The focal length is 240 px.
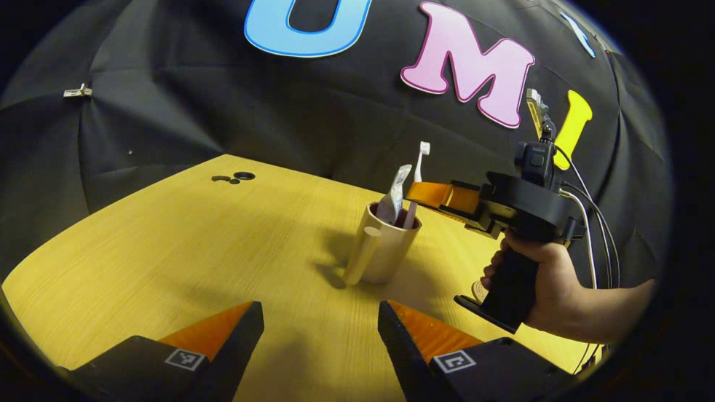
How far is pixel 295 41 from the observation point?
38.7cm

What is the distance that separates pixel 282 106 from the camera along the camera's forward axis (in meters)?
0.497

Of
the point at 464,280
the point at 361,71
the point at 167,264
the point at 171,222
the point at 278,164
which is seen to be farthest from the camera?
the point at 278,164

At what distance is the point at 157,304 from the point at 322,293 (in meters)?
0.197

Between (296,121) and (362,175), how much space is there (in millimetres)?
232

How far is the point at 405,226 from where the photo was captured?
28.6 cm

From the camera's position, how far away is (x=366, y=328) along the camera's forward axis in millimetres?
221

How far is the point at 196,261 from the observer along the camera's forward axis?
0.235 metres

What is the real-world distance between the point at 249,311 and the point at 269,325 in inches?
4.21

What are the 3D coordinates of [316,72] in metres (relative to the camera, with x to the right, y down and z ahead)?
(-0.081, -0.327, 0.442)

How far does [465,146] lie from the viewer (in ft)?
1.766

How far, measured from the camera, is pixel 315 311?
23.1 cm

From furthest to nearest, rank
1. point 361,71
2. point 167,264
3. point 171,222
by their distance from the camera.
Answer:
point 361,71 > point 171,222 > point 167,264

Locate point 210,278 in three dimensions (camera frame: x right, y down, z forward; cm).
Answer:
(-17.1, 10.6, 22.1)

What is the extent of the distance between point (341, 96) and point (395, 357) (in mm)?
531

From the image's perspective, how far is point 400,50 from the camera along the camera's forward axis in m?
0.409

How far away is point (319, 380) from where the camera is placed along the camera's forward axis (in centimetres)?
14.8

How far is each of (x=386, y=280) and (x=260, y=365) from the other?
0.687 ft

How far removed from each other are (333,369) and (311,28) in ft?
2.116

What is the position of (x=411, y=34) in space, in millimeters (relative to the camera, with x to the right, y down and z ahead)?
(140, -416, 384)

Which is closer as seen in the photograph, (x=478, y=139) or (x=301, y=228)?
(x=301, y=228)

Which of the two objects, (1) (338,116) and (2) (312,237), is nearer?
(2) (312,237)

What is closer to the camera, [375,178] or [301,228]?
[301,228]
